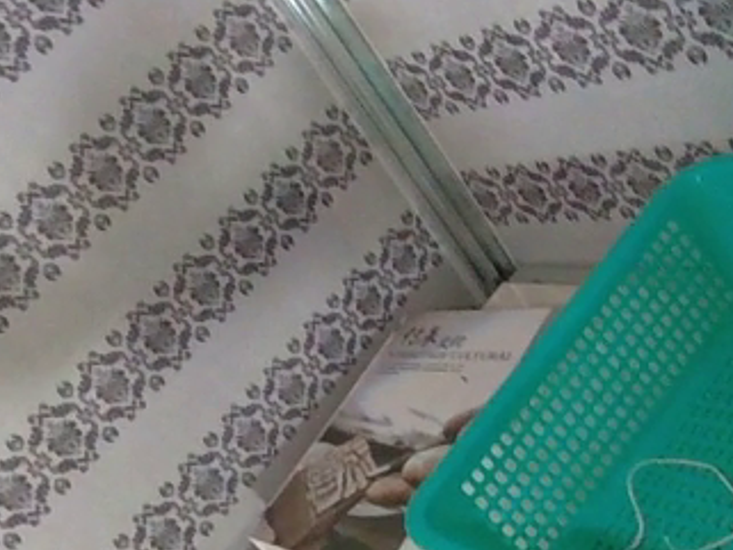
What's the distance from my viewpoint to the point at (204,322) in inches? Roughly is fine. Return JSON.
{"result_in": 31}

What's the distance from my viewpoint to the point at (62,65) in inches? Roughly is fine. Return JSON.
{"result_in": 28}

What's the depth to the point at (693,108) in inches? Roughly is fine. Return JSON.
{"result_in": 27}

